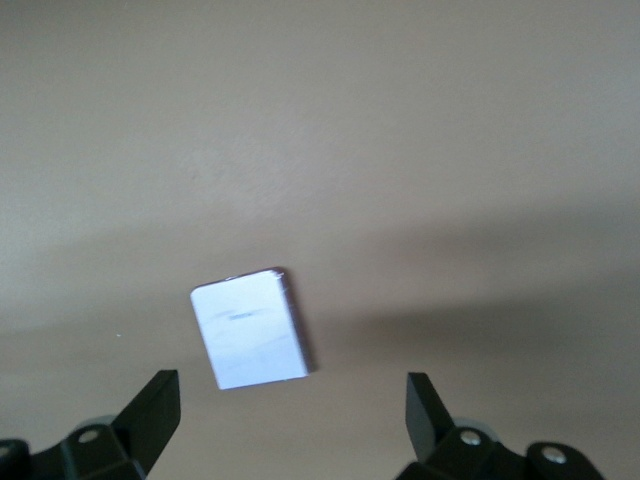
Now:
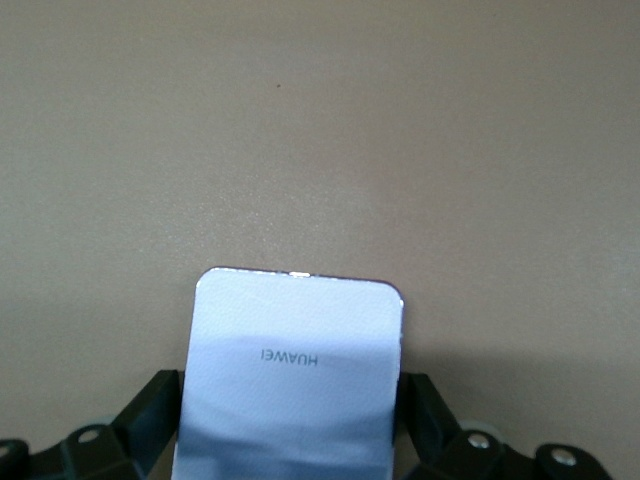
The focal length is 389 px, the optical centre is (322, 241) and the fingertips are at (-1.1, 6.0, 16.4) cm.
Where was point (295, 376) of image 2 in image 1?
[246, 323]
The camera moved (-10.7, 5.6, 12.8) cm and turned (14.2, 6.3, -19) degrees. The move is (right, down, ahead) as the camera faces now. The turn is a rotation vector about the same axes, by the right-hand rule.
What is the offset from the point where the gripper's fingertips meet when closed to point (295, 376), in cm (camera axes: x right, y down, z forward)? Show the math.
In image 1: (246, 323)
Lens distortion: small
Corrected for the turn = (246, 323) rotated by (-14.2, -6.3, 19) degrees = (150, 393)
Parallax in x = 150 - 295 = -145 px
Pixels from centre = 150 - 322 = -172 px
Depth = (focal length * move right - pixels from centre * move ahead) / parallax = (389 * (-10.7) - (-172) * 12.8) / (-145) = (-4162.3 - (-2201.6)) / (-145) = -1960.7 / (-145) = 13.5 cm
Right of the camera = (x - centre x) * depth / focal length = (295 - 322) * 13.5 / 389 = -0.9 cm
Down from the camera = (y - centre y) * depth / focal length = (376 - 241) * 13.5 / 389 = 4.7 cm
Offset = (right, down, depth) - fingertips = (-0.9, 4.7, 13.5) - (-1.1, 6.0, 16.4) = (0.2, -1.3, -2.9) cm
Is that point where the fingertips would close? maybe
